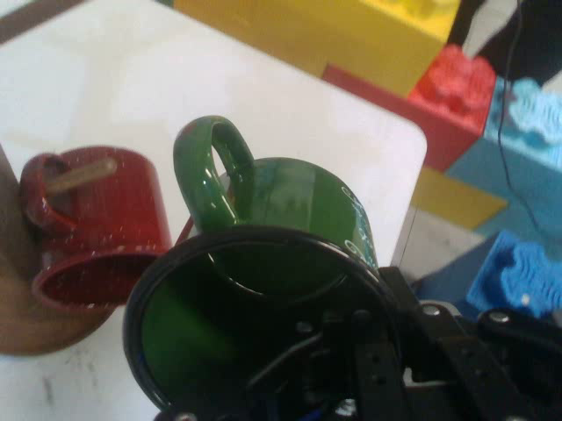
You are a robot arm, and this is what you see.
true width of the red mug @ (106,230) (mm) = 80
